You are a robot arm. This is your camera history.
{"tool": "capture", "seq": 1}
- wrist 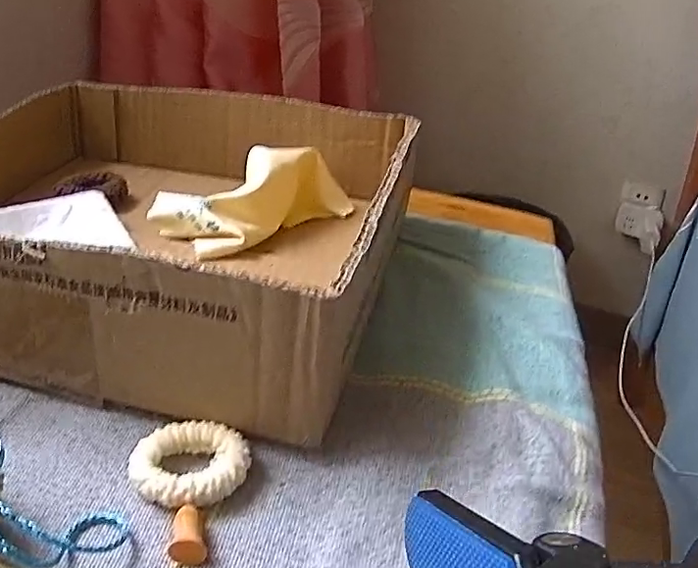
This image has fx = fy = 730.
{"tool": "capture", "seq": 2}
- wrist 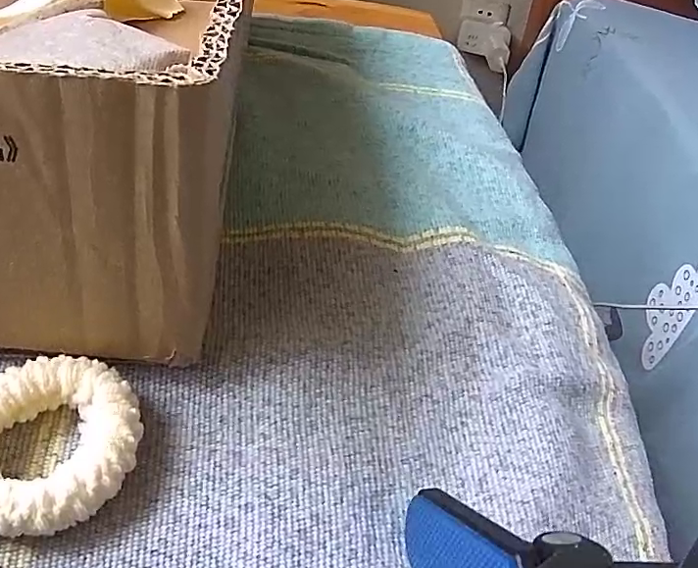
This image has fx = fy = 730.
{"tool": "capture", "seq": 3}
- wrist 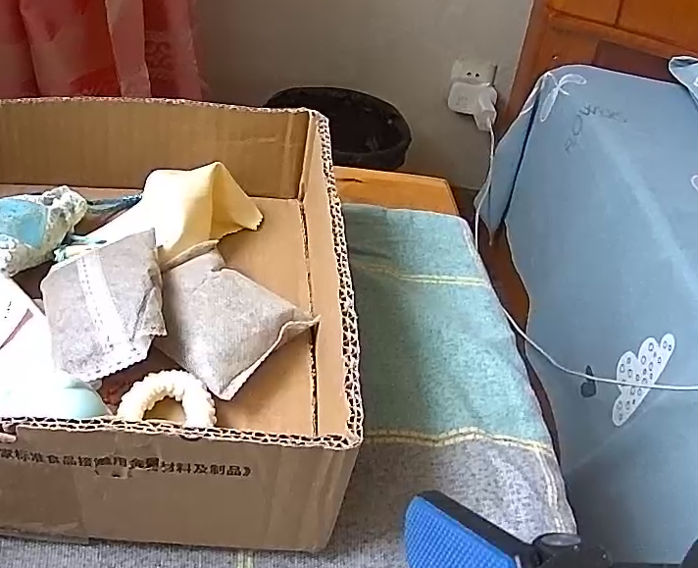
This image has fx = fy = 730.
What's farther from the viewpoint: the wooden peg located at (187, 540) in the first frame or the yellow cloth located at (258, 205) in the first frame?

It would be the yellow cloth.

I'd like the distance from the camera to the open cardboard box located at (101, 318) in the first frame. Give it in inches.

Roughly 11 inches from the viewpoint.

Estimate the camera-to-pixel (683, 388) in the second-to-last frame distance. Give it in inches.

Approximately 25 inches.

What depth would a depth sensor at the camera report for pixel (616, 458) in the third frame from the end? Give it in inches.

About 41 inches from the camera.

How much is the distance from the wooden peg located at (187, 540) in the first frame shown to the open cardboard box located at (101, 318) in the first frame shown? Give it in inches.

4 inches or so.

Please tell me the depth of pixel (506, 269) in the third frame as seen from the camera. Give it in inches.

47 inches, roughly.

